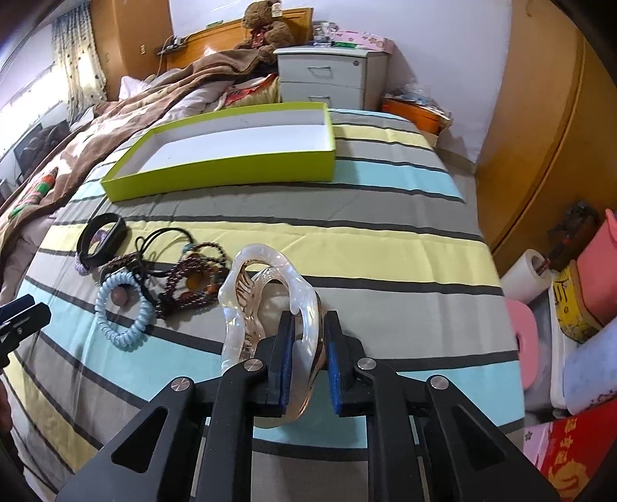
Tell me which of the spot at (247, 399) and the spot at (425, 246) is more distant from the lens.
Answer: The spot at (425, 246), I'd say.
Depth to the spot at (330, 205), please. Use centimetres.
Answer: Depth: 19.4 cm.
Please report the distance between the lens and the spot at (200, 307). Use centimetres.
Answer: Approximately 14.3 cm.
I'd like the distance from the camera to the spot at (161, 233). Use centimetres.
Answer: Looks like 16.9 cm.
how far away is the spot at (444, 240) from the camera in this shot
Use centimetres.
Answer: Looks like 16.9 cm.
What's the straight distance from the spot at (327, 284) over to the spot at (161, 233), in centimetres?
Answer: Around 13.9 cm.
Estimate the real-world distance between the spot at (425, 246) and the spot at (247, 399). Use centimetres.
Answer: Around 15.9 cm.
How far back from the lens is the spot at (327, 284), in centimetres?
Answer: Maybe 15.0 cm.
